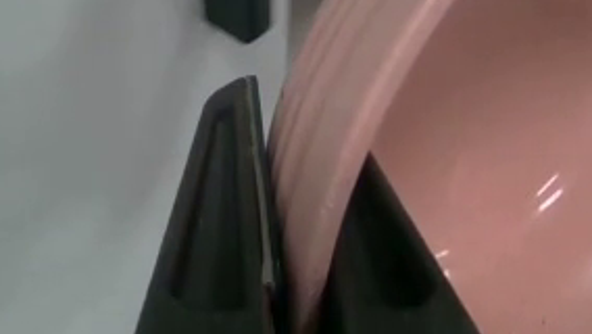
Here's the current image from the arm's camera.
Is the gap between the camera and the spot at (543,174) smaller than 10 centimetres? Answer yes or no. no
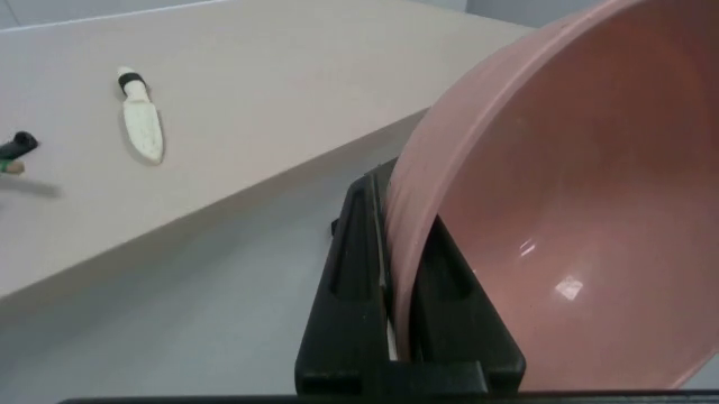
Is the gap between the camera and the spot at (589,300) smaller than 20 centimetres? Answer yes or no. yes
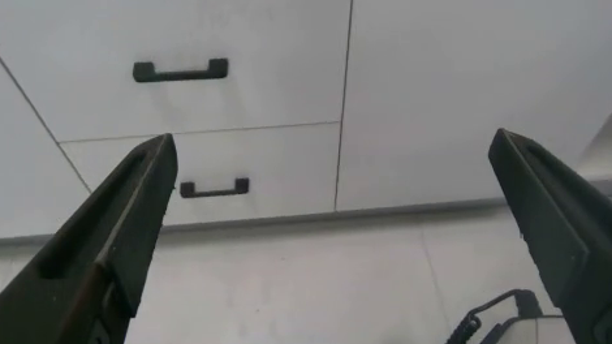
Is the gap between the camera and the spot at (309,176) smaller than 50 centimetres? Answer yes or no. no
